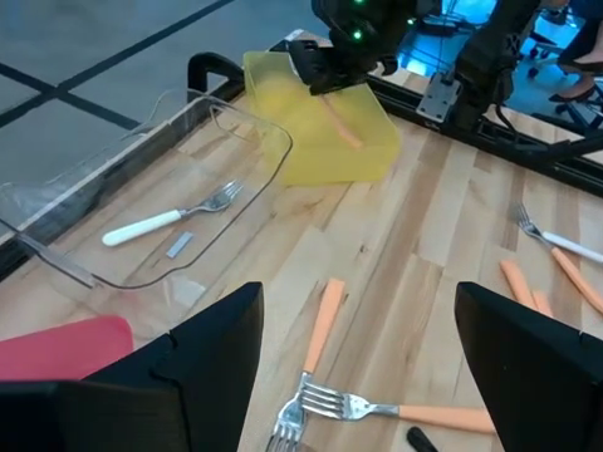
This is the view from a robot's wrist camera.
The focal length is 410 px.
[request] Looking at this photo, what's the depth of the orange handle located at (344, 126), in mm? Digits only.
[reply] 670
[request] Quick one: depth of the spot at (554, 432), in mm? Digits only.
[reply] 66
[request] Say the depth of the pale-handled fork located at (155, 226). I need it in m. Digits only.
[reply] 0.471
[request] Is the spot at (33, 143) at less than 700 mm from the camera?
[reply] Nope
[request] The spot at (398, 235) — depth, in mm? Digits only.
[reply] 527
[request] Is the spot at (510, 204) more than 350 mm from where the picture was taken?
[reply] Yep
